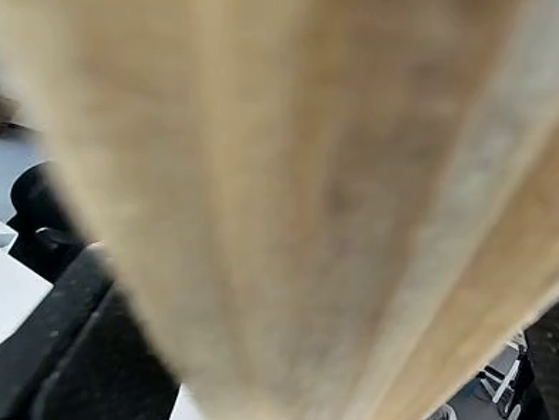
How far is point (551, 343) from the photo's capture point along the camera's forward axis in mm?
69

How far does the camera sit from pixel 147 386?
7.2 centimetres

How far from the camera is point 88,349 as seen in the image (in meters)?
0.062

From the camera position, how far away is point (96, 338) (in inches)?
2.48

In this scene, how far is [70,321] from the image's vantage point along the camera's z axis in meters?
0.063

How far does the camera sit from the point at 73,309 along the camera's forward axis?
6.5cm

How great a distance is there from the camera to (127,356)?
0.068 metres

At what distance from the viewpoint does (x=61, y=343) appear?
6.0 cm

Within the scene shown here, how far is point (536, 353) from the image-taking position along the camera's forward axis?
2.96 inches
